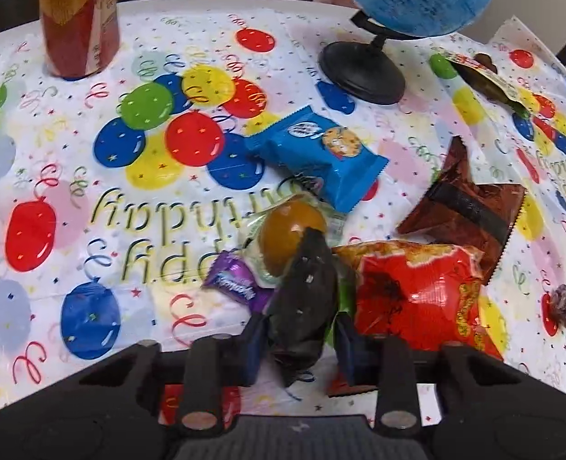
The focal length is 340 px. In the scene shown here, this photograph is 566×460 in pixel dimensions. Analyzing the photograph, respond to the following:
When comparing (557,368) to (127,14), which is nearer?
(557,368)

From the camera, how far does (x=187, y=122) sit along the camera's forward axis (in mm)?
244

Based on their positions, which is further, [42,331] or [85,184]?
[85,184]

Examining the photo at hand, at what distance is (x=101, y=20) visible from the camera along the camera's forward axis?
21.2 centimetres

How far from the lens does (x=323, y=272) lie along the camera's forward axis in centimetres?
13.9

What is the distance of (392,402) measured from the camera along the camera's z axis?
0.064 meters

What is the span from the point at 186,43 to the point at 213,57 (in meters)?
0.036

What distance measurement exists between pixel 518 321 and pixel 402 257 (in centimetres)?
16.1

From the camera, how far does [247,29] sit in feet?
1.057

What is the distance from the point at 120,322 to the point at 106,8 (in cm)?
24.4

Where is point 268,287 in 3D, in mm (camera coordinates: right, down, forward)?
(-9, 33, 195)

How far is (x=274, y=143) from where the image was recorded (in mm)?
221

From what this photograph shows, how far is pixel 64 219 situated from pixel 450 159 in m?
0.270

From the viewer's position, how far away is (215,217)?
21.3cm

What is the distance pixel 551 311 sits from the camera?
242 millimetres

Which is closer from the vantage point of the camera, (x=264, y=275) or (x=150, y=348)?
(x=150, y=348)

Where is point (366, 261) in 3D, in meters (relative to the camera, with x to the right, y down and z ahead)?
(0.045, 0.017, 0.179)

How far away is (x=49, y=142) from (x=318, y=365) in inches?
9.74

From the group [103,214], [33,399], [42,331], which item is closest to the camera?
[33,399]

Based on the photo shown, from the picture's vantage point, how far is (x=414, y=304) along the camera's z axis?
153mm

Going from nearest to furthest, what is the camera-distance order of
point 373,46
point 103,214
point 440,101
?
point 103,214
point 373,46
point 440,101

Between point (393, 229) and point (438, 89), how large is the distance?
0.712ft

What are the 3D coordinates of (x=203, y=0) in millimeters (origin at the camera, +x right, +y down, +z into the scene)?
(-100, -281, 341)
